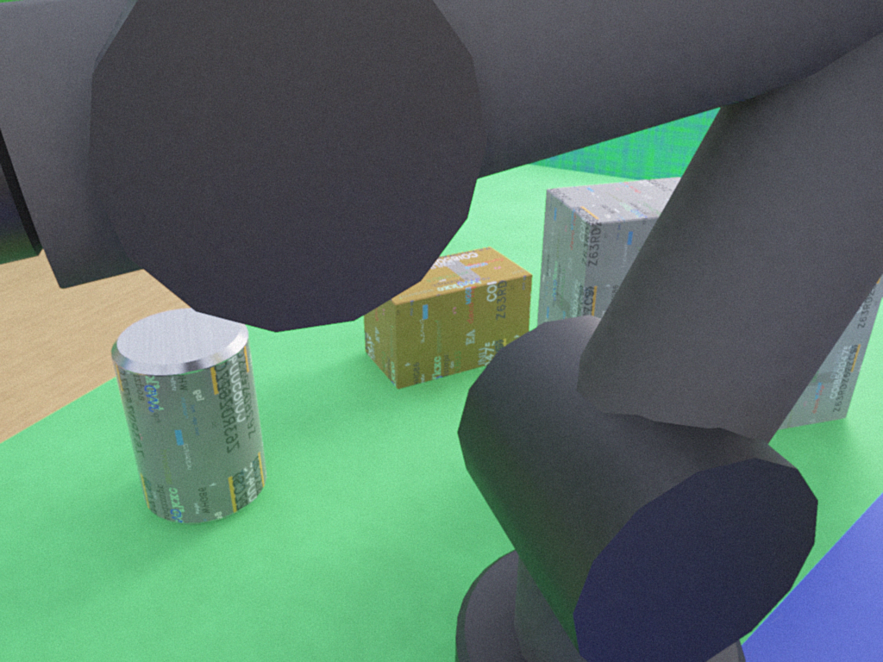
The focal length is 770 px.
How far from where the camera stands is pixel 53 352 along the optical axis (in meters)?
2.41

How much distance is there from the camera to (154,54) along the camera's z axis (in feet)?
0.55

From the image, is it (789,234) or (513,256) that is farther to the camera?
(513,256)

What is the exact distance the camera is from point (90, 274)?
0.671 feet

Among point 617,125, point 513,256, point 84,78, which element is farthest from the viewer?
point 513,256

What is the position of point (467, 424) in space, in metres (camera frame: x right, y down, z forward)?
(0.011, 0.039, 0.326)

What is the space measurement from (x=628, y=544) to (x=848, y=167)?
13.3 centimetres

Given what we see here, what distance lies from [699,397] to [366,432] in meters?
0.32

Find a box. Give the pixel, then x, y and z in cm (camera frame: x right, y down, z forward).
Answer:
[450,318], at (0.7, -0.9, 58.1)

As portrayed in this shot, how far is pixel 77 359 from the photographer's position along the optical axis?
93.16 inches

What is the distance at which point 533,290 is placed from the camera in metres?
0.74

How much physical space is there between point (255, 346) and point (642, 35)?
1.627ft

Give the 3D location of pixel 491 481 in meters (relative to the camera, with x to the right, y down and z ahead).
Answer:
(0.019, 0.059, 0.304)

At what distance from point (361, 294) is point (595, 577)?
0.384 ft

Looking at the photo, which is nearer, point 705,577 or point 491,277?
point 705,577

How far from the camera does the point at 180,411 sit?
0.41m

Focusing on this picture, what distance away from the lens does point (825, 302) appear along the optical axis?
24.6 cm

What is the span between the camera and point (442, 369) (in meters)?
0.60
